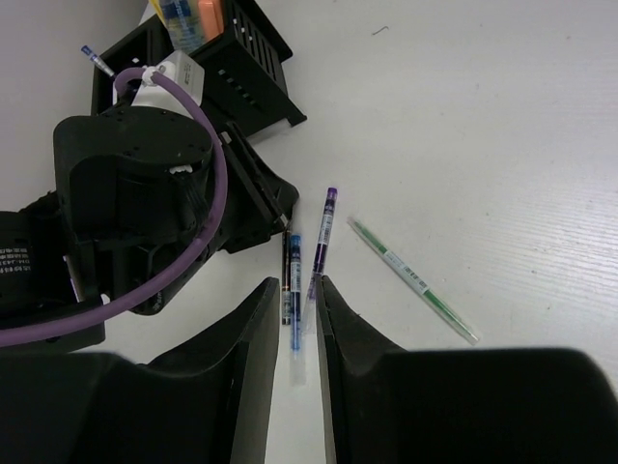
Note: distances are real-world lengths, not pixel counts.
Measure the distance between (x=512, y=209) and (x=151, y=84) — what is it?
0.923ft

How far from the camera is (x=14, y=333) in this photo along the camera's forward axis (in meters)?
0.16

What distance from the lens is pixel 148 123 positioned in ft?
0.62

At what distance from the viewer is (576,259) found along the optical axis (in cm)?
27.6

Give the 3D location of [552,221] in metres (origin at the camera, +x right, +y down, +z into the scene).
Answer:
(0.185, -0.010, 0.289)

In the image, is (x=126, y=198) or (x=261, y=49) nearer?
(x=126, y=198)

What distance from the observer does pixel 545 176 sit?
0.30 meters

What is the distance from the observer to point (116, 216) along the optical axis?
0.19 metres

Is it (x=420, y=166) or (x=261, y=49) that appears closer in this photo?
(x=420, y=166)

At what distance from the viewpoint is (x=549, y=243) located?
0.29 m

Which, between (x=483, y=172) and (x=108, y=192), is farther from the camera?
(x=483, y=172)

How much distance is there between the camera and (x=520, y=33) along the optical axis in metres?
0.34

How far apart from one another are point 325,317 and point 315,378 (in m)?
0.26

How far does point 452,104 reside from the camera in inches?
13.93

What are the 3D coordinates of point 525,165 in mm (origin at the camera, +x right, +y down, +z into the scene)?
(176, -57, 309)

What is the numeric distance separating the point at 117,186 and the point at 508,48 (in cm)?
35.0

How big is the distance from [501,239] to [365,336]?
0.849 ft
